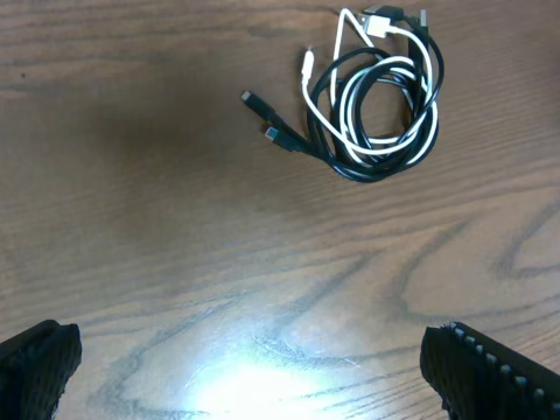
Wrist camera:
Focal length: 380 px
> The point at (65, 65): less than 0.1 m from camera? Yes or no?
No.
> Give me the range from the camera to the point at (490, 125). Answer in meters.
About 0.319 m from the camera.
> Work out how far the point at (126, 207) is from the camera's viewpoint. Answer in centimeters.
Around 25.6 cm.
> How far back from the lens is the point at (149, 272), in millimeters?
About 254 mm.
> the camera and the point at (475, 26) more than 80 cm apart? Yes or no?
No.
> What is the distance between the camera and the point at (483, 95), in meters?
It's roughly 0.321 m from the lens.
